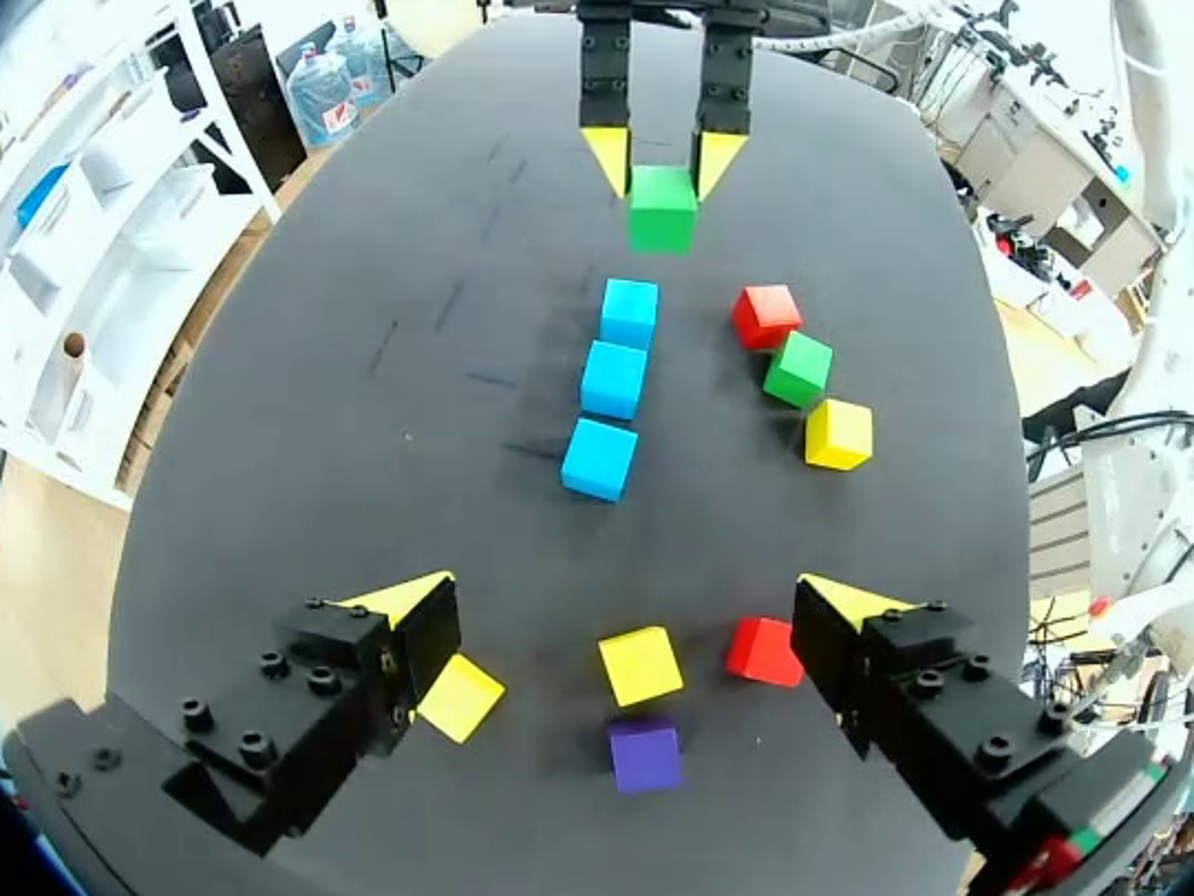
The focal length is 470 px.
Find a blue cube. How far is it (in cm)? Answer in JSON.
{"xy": [599, 451], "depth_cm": 22.5}
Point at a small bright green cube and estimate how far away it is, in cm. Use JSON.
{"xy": [795, 380], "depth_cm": 25.5}
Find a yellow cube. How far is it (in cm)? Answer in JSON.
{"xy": [638, 660], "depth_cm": 18.6}
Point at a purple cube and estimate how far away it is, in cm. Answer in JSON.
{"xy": [643, 744], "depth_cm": 16.9}
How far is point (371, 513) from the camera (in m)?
0.228
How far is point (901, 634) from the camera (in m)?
0.062
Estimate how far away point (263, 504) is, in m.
0.219
